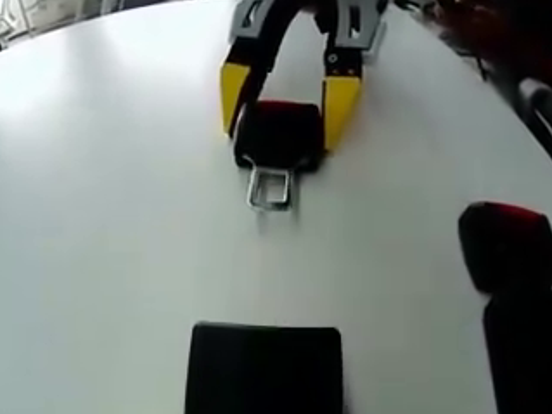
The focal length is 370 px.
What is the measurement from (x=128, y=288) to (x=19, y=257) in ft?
0.265

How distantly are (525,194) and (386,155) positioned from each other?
106 millimetres

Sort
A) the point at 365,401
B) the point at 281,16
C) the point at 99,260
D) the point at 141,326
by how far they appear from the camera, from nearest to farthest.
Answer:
1. the point at 365,401
2. the point at 141,326
3. the point at 99,260
4. the point at 281,16

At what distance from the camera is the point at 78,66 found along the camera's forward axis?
1.184ft

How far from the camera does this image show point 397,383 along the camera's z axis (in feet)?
0.431

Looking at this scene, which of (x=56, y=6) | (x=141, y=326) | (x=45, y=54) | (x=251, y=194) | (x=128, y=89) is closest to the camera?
(x=141, y=326)

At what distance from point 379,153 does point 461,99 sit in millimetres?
143

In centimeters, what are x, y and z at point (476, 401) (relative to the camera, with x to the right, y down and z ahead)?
(8.9, 7.7, 12.4)

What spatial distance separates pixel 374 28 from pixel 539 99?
22.43 inches

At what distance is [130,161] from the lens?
0.226m

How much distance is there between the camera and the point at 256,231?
0.606 feet

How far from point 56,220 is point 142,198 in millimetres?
56

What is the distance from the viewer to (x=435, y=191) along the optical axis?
0.690 ft

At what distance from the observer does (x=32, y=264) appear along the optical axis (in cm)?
17.0

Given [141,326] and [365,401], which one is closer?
[365,401]

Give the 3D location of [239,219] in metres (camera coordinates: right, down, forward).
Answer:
(-0.019, 0.006, 0.190)

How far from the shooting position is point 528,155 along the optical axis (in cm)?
25.4

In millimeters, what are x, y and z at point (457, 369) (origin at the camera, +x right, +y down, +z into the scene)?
(81, 66, 135)

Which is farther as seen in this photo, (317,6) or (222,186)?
(317,6)

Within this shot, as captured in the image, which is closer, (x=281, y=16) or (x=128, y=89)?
(x=281, y=16)

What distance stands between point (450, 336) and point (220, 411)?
0.363 ft

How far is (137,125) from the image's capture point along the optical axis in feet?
0.841

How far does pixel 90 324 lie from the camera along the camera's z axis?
147 millimetres
